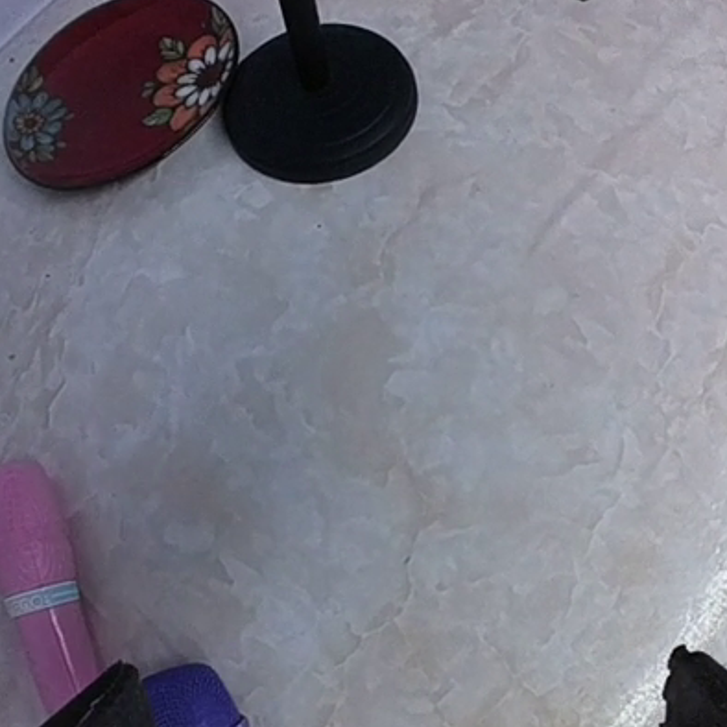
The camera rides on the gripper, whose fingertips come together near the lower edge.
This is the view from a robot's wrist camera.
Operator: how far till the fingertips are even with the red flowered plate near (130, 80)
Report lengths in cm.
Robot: 33.9 centimeters
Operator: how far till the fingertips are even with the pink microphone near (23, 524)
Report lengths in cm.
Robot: 14.0 centimeters
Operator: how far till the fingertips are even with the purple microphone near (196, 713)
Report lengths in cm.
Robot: 8.8 centimeters
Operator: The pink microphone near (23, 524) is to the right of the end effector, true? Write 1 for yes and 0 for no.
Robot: 0
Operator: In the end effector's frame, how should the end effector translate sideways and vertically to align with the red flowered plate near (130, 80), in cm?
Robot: 16.8 centimeters to the left, then 9.8 centimeters up
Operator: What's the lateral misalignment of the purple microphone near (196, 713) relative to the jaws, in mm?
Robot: 84 millimeters to the left
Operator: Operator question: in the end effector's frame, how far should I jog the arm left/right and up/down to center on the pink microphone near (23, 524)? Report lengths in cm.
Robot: 17.1 centimeters to the left, then 8.6 centimeters down
